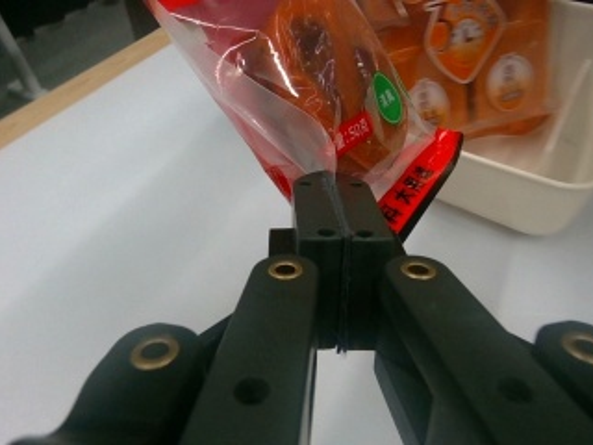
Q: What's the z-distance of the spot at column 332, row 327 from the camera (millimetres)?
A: Approximately 87 millimetres
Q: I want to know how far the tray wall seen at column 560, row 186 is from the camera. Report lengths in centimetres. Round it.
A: Approximately 21 centimetres
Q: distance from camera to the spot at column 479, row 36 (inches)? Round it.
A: Approximately 10 inches
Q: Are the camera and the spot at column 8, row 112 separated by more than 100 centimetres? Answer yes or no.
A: Yes
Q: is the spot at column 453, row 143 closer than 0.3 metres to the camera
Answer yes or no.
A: Yes
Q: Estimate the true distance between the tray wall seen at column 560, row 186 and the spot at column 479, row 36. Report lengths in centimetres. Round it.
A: Approximately 11 centimetres
